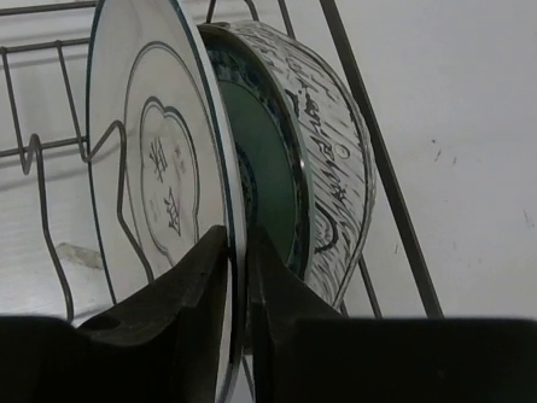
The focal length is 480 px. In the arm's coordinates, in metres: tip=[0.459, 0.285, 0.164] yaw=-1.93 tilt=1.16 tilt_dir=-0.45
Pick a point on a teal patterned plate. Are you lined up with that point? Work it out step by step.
Teal patterned plate: pixel (276, 174)
Spot straight below the gripper: (236, 238)
Gap right in the image ≈ 0.017 m
Gap up in the image ≈ 0.027 m
Image right, in the arm's axes = (cos(yaw), sin(yaw)) = (cos(-1.93), sin(-1.93)) = (-0.352, -0.936)
Image up, in the arm's axes = (-sin(yaw), cos(yaw)) = (0.936, -0.352)
Move = gap right * image right + gap up * image up = 0.017 * (-0.352, -0.936) + 0.027 * (0.936, -0.352) = (0.019, -0.025) m
Goal = tip + move = (0.459, 0.285) + (0.019, -0.025) = (0.478, 0.260) m
Distance to move = sqrt(0.019^2 + (-0.025)^2) = 0.031 m
Lined up (within 0.02 m)? 0.031 >= 0.02, so no
